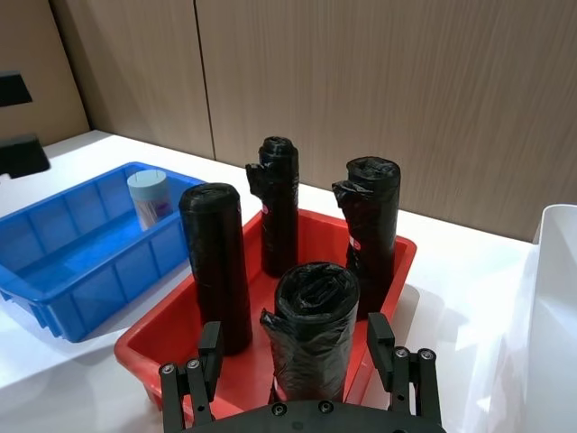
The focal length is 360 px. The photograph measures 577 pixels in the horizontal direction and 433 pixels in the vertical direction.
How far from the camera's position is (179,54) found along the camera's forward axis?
621 millimetres

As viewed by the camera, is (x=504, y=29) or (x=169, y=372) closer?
(x=169, y=372)

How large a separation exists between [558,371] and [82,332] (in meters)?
0.45

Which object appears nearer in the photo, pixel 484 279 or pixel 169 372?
pixel 169 372

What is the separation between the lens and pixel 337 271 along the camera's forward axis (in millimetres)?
192

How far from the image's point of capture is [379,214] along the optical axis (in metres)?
0.30

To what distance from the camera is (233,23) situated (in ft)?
1.78

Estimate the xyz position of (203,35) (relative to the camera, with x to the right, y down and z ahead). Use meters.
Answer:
(-0.137, -0.298, 0.581)

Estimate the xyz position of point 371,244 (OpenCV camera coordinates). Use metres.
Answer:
(0.076, 0.024, 0.318)

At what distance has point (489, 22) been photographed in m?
0.38

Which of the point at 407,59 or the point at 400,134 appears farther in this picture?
the point at 400,134

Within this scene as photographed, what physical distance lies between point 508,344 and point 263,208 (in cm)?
25.5

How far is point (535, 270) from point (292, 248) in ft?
0.74

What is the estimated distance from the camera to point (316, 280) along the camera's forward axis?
18.7 centimetres

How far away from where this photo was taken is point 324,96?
0.53m

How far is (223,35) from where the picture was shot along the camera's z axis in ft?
1.84

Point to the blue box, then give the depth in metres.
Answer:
(54, 262), 0.440 metres

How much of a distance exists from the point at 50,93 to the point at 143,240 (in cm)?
59.2
